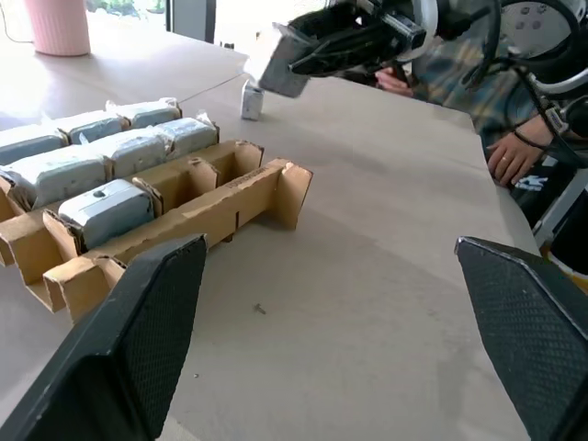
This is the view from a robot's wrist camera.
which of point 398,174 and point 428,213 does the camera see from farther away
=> point 398,174
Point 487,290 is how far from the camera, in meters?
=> 0.086
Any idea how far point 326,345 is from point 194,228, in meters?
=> 0.101
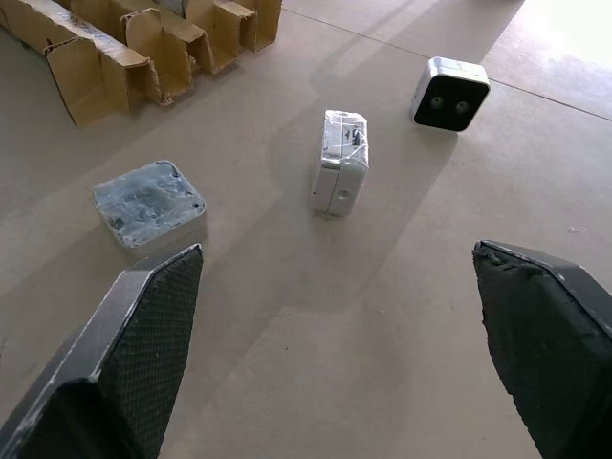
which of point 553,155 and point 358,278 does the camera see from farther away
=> point 553,155
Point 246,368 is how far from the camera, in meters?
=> 0.157
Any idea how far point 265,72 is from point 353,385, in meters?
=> 0.227
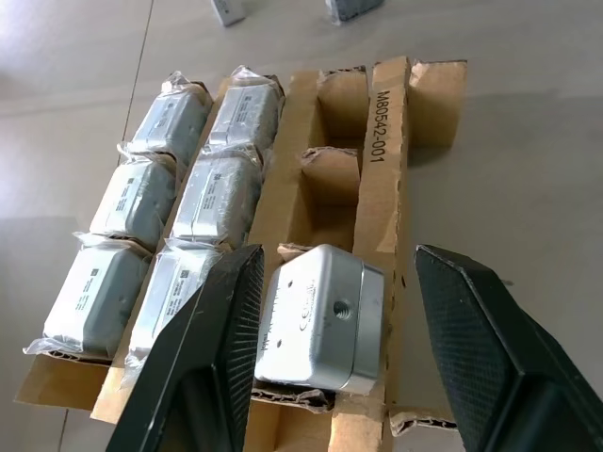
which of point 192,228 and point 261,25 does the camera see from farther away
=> point 261,25
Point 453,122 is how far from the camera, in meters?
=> 0.185
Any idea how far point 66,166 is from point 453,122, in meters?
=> 0.259
